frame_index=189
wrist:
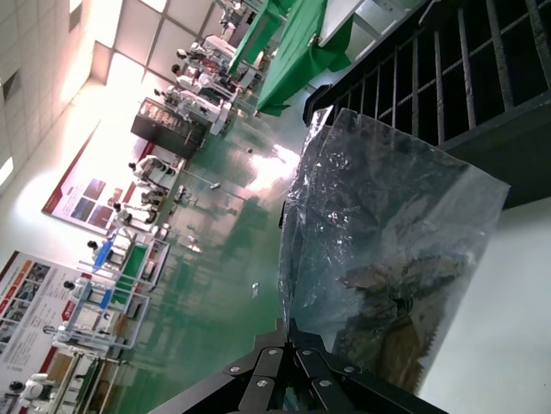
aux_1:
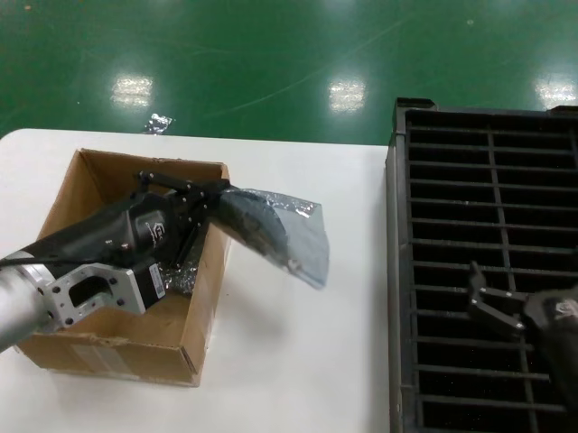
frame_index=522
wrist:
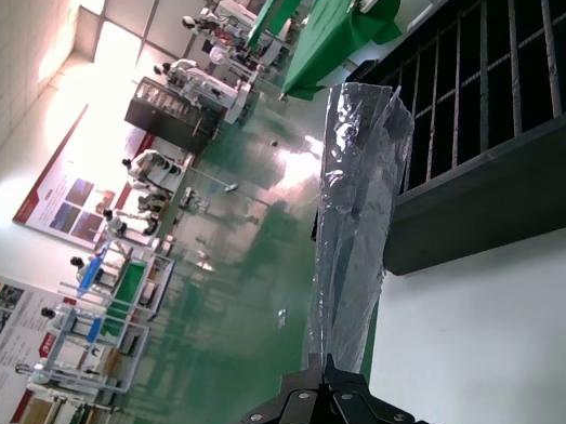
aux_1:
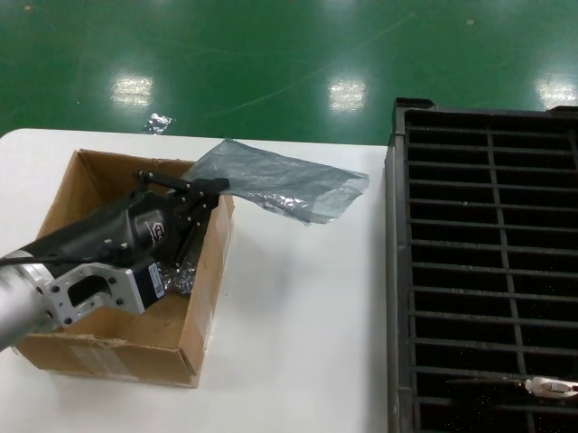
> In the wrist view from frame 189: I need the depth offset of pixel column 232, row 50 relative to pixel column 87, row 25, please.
-1.07 m.
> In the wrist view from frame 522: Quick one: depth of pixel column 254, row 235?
3.85 m.
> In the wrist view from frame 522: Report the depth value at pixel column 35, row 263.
6.65 m.
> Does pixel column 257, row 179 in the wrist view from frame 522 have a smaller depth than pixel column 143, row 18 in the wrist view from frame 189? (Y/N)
Y.
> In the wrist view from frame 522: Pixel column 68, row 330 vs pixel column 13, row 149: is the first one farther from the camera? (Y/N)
N.
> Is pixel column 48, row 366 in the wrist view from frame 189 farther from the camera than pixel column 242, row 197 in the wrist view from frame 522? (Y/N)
Y.
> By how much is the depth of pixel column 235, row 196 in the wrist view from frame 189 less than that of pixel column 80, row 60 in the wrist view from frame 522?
3.35 m.
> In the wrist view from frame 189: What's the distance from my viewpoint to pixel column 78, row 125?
7.08 m.
